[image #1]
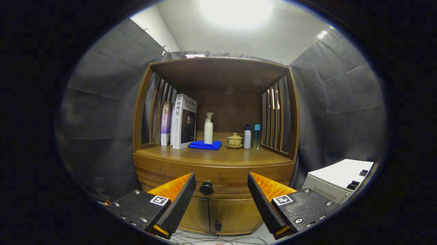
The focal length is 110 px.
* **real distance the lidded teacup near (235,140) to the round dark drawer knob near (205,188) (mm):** 314
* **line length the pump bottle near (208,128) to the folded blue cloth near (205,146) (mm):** 101
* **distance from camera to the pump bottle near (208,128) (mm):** 540
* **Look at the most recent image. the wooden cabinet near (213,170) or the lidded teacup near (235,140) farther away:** lidded teacup
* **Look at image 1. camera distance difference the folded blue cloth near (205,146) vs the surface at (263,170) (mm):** 205
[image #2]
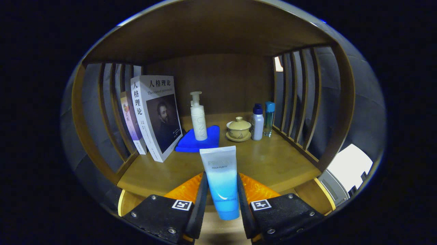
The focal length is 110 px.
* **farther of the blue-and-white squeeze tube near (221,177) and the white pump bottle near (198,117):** white pump bottle
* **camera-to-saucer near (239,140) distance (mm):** 355
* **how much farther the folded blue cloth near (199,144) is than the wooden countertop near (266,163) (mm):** 73
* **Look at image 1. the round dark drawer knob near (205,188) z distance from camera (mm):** 240
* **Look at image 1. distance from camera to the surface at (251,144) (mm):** 572
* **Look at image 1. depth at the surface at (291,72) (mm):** 302
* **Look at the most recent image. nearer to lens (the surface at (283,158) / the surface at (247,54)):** surface at (283,158)
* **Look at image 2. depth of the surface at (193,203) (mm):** 66
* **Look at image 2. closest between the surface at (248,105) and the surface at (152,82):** surface at (152,82)
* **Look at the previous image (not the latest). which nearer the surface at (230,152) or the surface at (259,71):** surface at (259,71)
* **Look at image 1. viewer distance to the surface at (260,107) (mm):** 655
